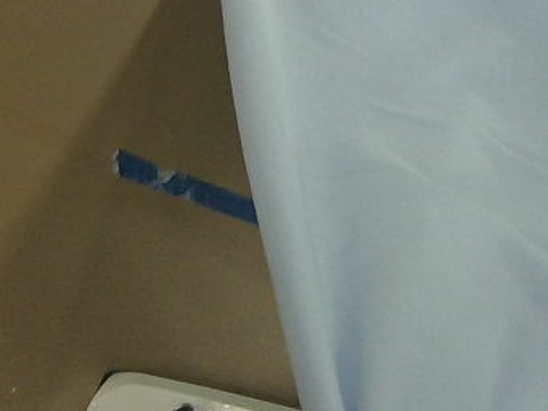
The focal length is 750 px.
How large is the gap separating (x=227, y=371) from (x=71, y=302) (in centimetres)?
7.7

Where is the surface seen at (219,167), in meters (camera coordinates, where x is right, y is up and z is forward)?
(-0.024, 0.017, 0.328)

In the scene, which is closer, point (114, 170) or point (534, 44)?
point (114, 170)

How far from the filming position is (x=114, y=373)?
33.0 cm

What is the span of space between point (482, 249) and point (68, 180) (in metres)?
0.194

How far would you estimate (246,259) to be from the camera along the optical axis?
339mm

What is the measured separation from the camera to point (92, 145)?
31.1 centimetres

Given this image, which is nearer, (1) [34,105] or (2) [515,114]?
(1) [34,105]

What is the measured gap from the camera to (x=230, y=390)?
1.137 ft

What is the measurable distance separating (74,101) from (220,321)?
0.116m

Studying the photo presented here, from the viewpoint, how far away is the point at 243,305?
0.343m

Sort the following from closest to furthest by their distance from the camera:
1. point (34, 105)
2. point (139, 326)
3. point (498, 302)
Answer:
1. point (34, 105)
2. point (139, 326)
3. point (498, 302)

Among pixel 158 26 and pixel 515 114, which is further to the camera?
pixel 515 114

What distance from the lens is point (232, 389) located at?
34.7 cm

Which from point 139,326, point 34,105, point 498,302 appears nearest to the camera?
point 34,105

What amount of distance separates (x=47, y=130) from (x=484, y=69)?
0.207 metres

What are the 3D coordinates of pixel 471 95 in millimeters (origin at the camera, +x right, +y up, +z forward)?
(97, 54, 362)

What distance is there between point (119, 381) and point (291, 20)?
0.573 feet

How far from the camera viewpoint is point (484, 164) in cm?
36.3

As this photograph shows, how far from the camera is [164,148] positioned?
320 mm

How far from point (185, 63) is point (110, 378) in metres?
0.137

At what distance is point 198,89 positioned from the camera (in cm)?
31.9

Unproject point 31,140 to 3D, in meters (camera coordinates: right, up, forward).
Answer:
(-0.097, 0.026, 0.303)
